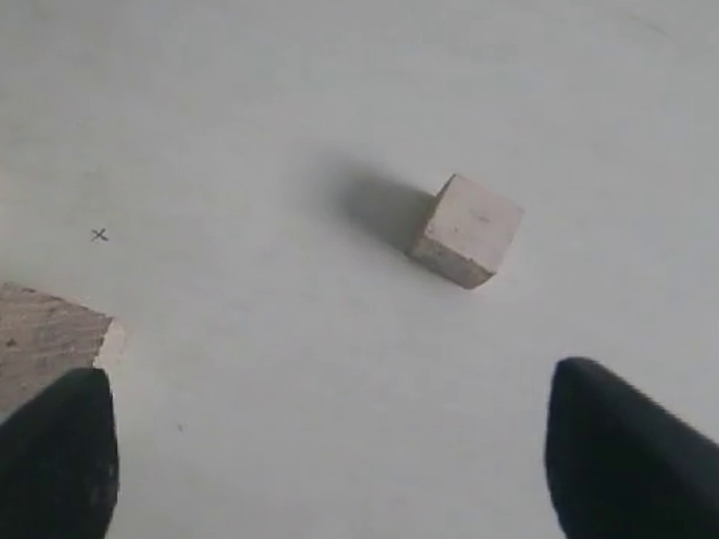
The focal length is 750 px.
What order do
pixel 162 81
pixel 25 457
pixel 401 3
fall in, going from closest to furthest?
pixel 25 457
pixel 162 81
pixel 401 3

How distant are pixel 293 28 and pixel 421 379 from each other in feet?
0.689

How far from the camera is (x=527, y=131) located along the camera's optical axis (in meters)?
0.433

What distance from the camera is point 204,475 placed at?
14.24 inches

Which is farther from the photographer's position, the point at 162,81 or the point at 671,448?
the point at 162,81

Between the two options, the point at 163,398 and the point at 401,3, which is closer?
the point at 163,398

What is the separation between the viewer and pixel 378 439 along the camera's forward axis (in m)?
0.378

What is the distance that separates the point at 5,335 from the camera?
0.314 m

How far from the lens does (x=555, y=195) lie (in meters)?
0.426

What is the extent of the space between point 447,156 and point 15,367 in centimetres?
24.4

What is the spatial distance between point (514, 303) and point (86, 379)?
1.051ft

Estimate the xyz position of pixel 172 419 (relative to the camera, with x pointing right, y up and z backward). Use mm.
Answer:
(-90, -72, -365)

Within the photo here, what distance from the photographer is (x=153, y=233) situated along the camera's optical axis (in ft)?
1.259

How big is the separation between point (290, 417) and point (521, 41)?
10.12 inches

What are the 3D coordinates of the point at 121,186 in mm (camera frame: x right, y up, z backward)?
(-125, 43, -386)

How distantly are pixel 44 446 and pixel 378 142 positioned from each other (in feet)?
1.114

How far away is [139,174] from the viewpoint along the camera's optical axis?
0.389 m

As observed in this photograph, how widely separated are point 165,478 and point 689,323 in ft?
0.930

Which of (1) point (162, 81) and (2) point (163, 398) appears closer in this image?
(2) point (163, 398)

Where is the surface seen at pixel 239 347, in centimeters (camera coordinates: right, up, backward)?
(-6.0, -3.9, -37.8)

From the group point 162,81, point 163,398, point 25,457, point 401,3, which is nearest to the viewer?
point 25,457

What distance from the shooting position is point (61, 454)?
0.321 ft

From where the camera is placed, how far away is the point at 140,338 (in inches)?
14.61
